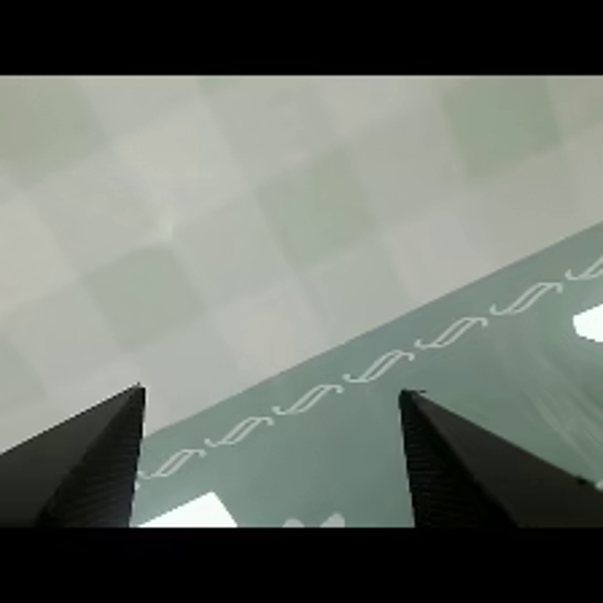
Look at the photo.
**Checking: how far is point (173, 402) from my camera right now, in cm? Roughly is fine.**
approximately 29 cm

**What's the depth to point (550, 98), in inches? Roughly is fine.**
approximately 10 in

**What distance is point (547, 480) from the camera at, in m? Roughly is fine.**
approximately 0.08 m

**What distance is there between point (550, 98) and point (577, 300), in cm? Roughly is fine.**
approximately 9 cm

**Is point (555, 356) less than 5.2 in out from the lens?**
no

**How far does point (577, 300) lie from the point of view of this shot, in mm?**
approximately 282 mm

